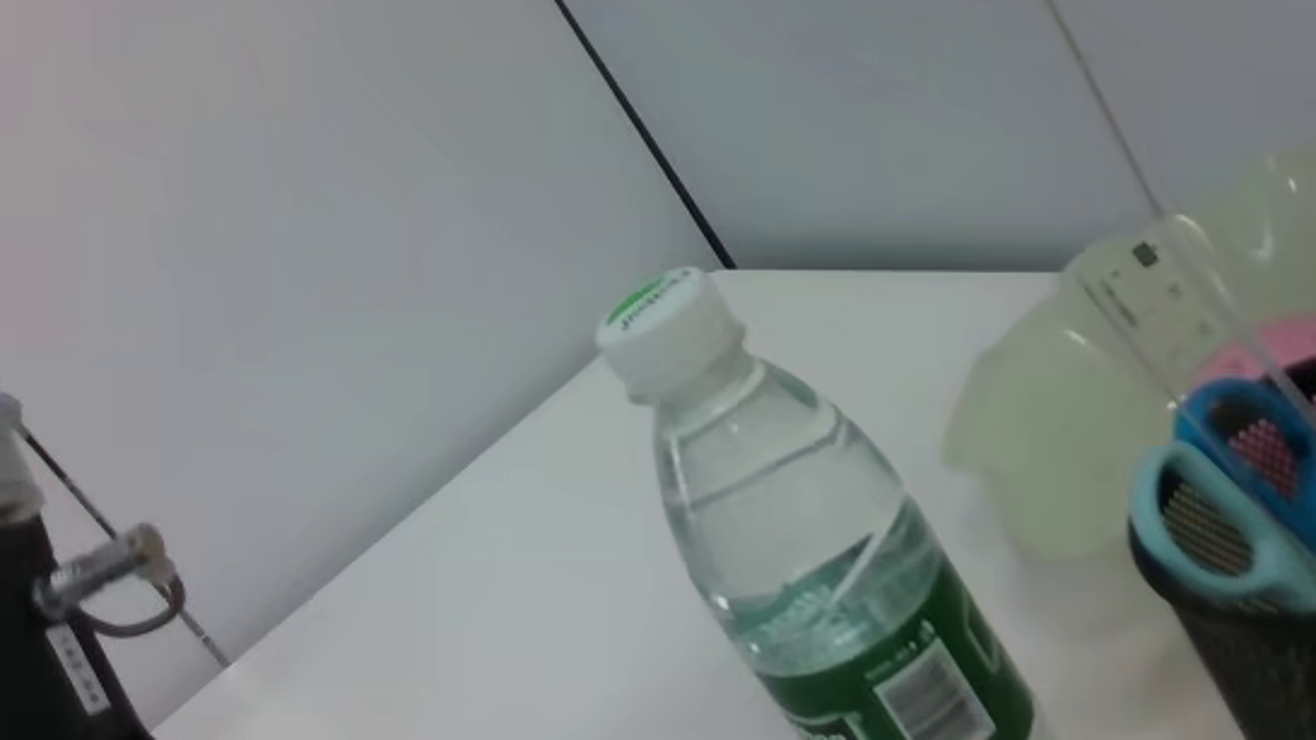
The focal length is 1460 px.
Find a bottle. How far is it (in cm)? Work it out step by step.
Location: (839, 639)
Endpoints: (731, 645), (924, 516)
Size in pixels = sqrt((924 - 731)^2 + (645 - 516)^2) = 232 px
Actual size: about 5.8 cm
Distance = focal length * actual size / size in pixels = 1460 * 5.8 / 232 = 36.5 cm
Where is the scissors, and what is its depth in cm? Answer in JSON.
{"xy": [1249, 488], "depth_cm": 30.0}
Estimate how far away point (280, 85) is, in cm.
83.0
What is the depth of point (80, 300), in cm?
78.9
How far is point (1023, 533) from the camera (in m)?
0.41
